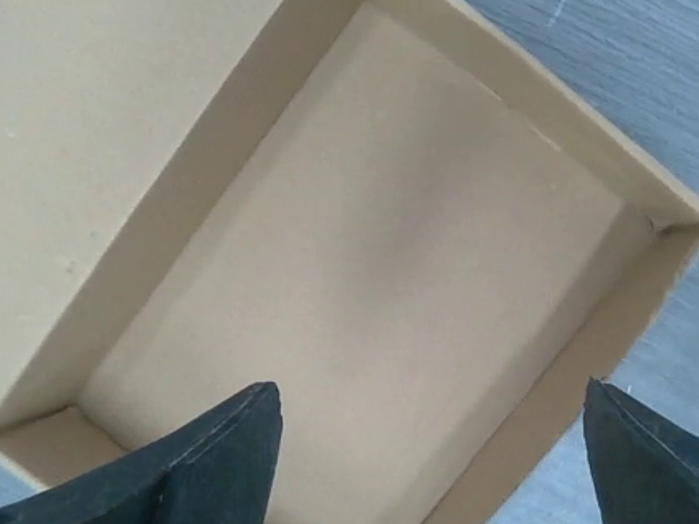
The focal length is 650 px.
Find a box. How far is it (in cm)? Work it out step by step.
Position in the image: (395, 227)
Edges: (96, 463), (462, 4)
Apparent span = sqrt((462 - 96)**2 + (463 - 4)**2) = 587 px
True span ~ 26.6 cm
Distance from the camera = focal length * true span / apparent span = 650 * 26.6 / 587 = 29.5 cm
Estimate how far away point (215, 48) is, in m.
0.248
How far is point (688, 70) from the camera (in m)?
0.308
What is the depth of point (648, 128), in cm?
31.1
